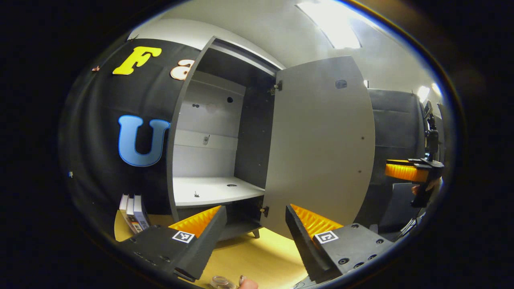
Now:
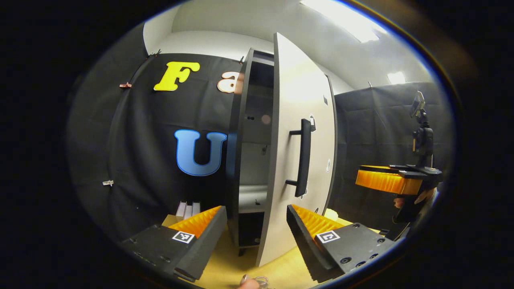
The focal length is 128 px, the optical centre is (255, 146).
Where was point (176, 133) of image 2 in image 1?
[120, 119]
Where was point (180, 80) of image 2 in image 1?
[138, 64]
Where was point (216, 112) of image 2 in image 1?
[162, 99]
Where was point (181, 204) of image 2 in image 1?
[124, 196]
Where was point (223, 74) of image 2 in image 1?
[180, 61]
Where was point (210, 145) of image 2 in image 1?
[152, 133]
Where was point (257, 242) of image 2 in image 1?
hidden
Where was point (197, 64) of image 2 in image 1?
[160, 50]
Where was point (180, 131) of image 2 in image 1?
[124, 116]
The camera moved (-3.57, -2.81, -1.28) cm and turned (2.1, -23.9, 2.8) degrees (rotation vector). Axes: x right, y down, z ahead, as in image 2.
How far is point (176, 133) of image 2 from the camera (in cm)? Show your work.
In image 1: (120, 119)
Lens distortion: too large to triangulate
Estimated depth: about 67.3 cm
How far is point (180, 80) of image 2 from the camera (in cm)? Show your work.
In image 1: (138, 64)
Lens distortion: too large to triangulate
Estimated depth: about 67.7 cm
